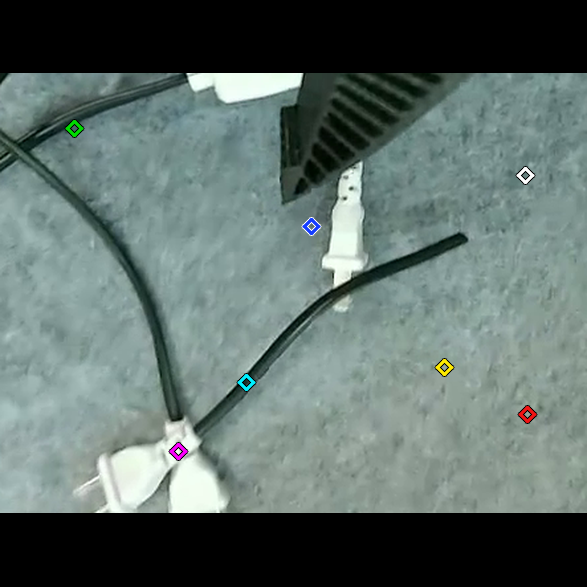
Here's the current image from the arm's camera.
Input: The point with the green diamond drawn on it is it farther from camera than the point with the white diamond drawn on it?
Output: no
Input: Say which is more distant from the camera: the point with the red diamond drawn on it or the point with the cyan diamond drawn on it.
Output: the point with the red diamond drawn on it
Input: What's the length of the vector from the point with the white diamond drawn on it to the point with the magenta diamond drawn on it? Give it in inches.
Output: 6.5 inches
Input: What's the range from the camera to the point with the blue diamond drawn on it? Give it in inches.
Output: 8.6 inches
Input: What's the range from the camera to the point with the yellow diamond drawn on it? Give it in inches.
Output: 9.9 inches
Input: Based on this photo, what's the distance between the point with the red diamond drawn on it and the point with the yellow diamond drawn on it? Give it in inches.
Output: 1.8 inches
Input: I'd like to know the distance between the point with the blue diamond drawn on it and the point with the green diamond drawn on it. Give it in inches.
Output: 3.5 inches
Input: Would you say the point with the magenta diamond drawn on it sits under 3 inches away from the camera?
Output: no
